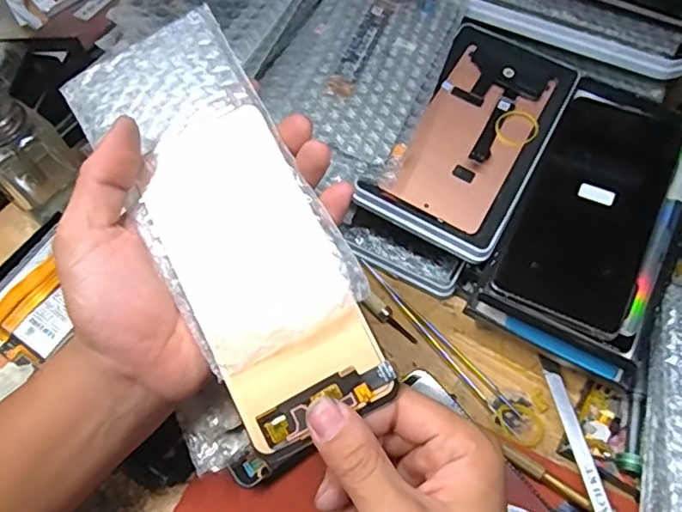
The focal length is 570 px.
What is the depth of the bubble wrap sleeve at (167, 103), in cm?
28.0
